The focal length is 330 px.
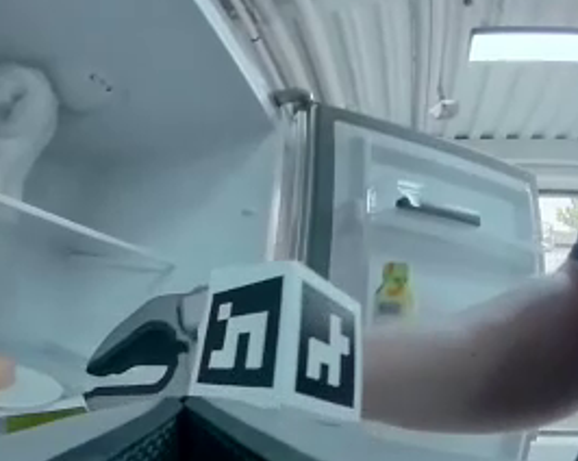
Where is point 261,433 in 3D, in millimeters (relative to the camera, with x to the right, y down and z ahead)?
(-5, 55, 81)

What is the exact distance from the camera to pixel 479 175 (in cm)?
55.9

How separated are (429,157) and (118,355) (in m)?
0.517

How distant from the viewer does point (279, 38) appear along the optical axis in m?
1.638

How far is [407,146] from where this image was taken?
0.520 m

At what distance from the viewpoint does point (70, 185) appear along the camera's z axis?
556 millimetres

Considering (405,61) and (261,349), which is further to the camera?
(405,61)

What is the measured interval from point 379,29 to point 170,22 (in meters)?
2.168

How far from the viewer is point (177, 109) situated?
0.452 meters

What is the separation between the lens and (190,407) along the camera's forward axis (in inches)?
3.59

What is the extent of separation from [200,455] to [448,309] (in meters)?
0.430

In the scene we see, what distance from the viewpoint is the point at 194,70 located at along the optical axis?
1.243 ft

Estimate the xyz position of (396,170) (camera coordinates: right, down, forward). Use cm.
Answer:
(16.3, -8.9, 50.4)

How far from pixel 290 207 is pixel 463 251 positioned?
0.260 metres

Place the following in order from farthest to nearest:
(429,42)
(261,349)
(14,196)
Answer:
(429,42)
(14,196)
(261,349)

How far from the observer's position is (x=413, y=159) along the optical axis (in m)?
0.519

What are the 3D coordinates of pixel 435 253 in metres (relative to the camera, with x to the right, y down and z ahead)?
(0.203, 0.030, 0.458)

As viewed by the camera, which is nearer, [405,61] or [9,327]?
[9,327]

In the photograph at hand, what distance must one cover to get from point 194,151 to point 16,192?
0.295 metres

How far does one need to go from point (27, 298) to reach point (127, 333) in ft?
1.440

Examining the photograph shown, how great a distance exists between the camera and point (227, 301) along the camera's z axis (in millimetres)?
168

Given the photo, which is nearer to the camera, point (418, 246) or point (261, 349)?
point (261, 349)

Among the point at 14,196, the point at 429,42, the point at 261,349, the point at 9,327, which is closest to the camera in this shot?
the point at 261,349
